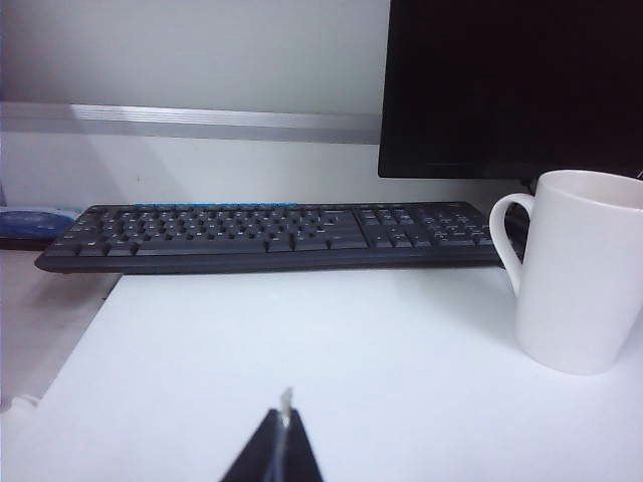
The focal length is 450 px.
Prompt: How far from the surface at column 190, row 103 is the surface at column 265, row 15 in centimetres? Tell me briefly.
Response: The distance is about 14.3 cm.

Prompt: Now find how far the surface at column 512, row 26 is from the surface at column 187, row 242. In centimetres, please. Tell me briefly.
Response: It comes to 33.8 cm.

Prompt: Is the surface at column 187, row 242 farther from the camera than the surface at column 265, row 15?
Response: no

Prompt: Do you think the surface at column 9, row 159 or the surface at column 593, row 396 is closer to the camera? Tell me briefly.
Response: Looks like the surface at column 593, row 396.

